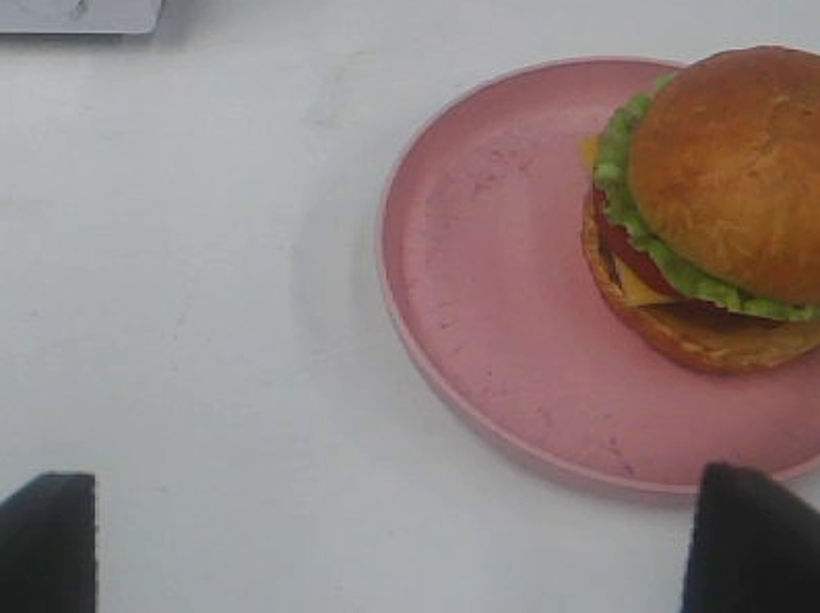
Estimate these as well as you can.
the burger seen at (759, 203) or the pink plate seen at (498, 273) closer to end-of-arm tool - The burger
